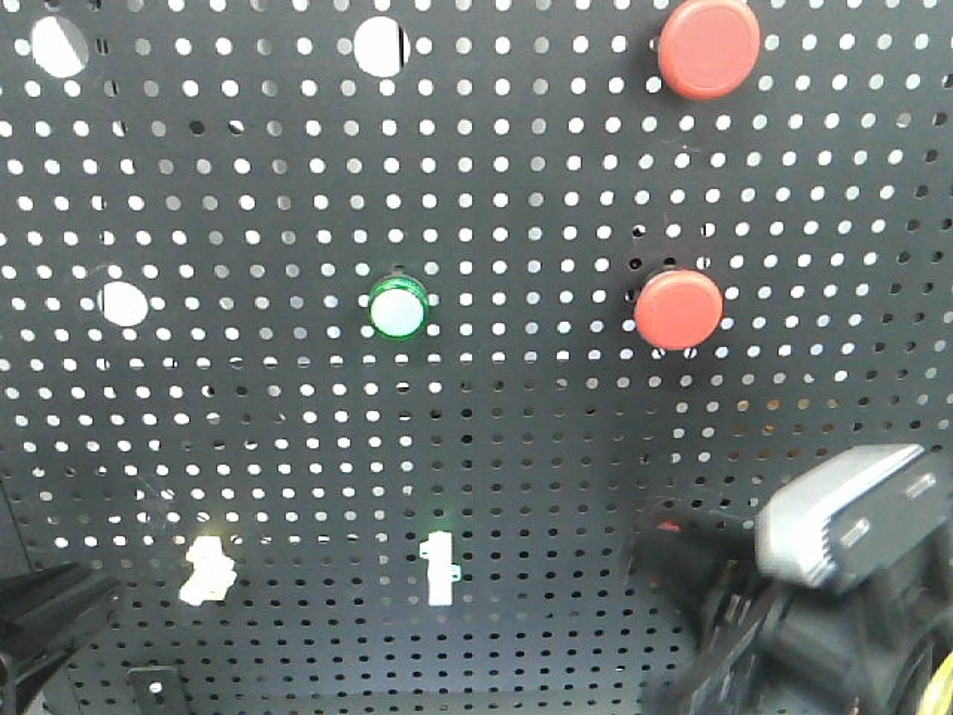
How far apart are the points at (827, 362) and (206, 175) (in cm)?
31.0
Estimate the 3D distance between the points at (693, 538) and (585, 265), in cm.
15.1
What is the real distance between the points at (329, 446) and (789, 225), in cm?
24.7
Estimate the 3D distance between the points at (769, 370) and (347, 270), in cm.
21.5
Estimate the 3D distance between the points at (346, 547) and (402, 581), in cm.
4.0
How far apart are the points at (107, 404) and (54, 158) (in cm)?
12.1
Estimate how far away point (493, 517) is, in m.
0.40
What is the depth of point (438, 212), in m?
0.33
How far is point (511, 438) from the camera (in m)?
0.38
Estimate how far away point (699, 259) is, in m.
0.34
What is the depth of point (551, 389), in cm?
36.7
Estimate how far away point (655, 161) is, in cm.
32.1
